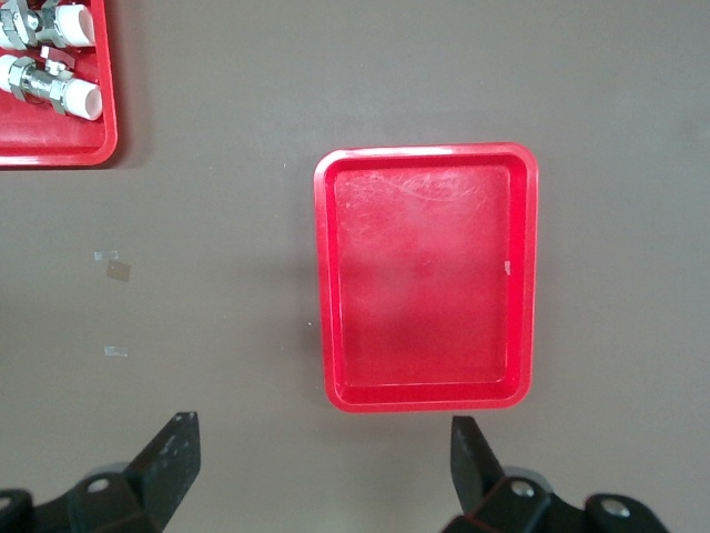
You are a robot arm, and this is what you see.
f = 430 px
### how wide would u say the tray at (427, 228) is
263 millimetres

### depth of the tray at (427, 228)
541 millimetres

